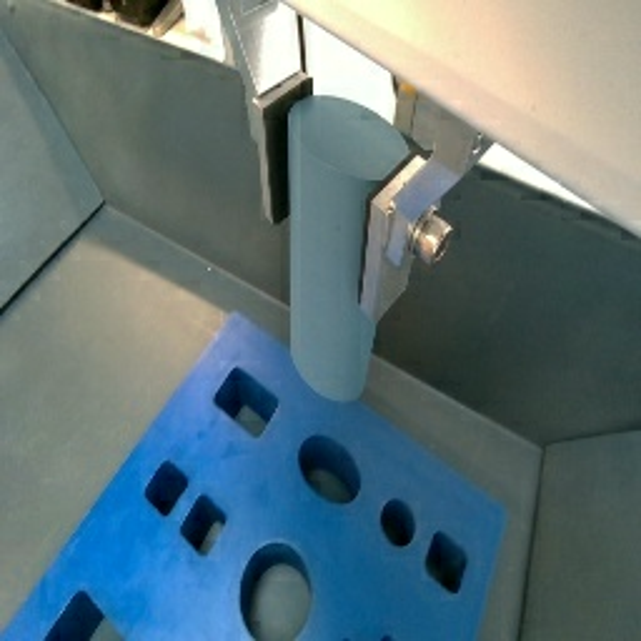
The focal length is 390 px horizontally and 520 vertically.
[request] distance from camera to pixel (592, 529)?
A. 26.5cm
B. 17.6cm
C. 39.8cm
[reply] A
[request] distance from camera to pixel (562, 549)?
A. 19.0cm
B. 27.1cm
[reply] B
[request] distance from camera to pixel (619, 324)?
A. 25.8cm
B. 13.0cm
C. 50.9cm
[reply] A
